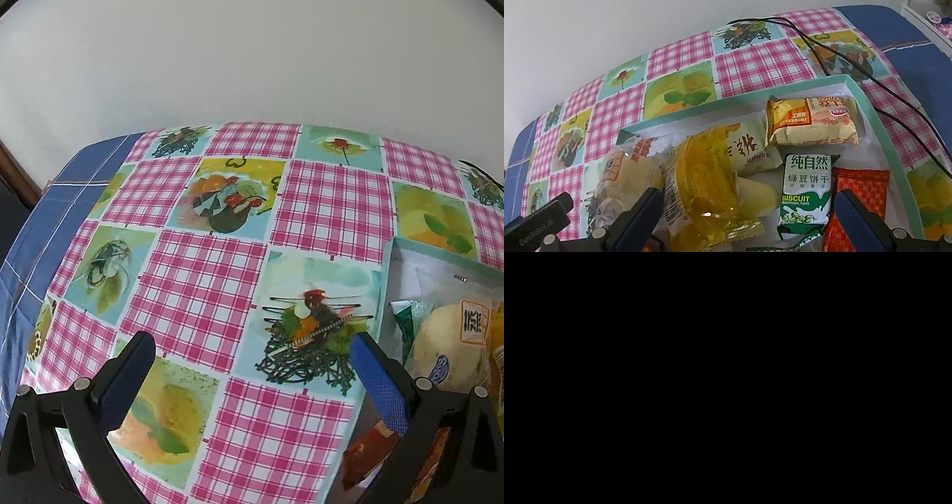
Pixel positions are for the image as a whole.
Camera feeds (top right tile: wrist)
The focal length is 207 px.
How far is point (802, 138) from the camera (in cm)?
18.1
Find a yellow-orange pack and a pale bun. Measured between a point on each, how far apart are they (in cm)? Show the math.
Yellow-orange pack: at (810, 122), depth ≈ 17.4 cm
Pale bun: at (627, 177), depth ≈ 13.5 cm
Gap across the image ≈ 15.3 cm
Depth gap = 17.4 - 13.5 = 3.9 cm
Distance = √(gap across the image² + depth gap²) = √(15.3² + 3.9²) = 15.8 cm
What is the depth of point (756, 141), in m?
0.193
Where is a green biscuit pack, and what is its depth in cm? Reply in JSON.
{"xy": [805, 190], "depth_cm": 15.5}
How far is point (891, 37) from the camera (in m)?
0.282
